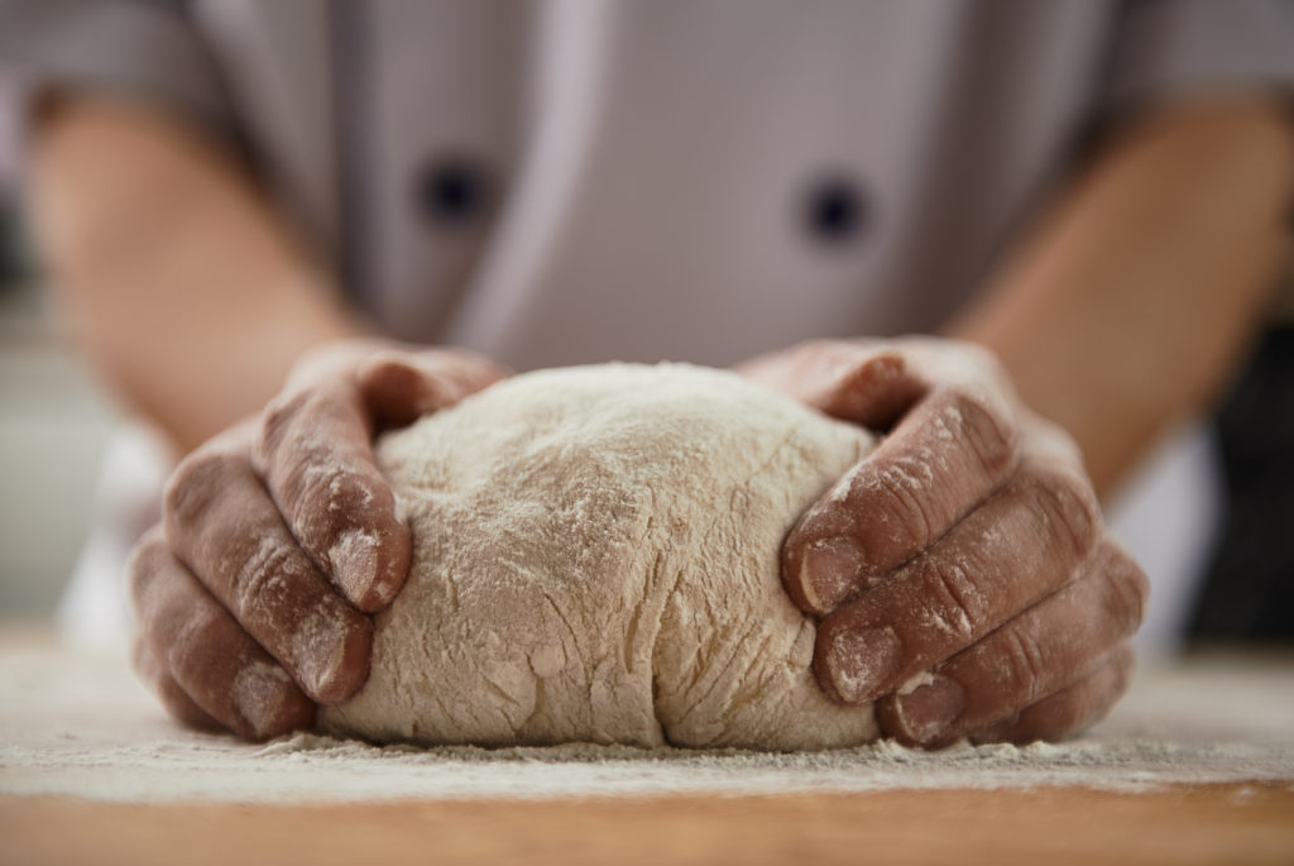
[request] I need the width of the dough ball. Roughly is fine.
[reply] Around 0.15 meters.
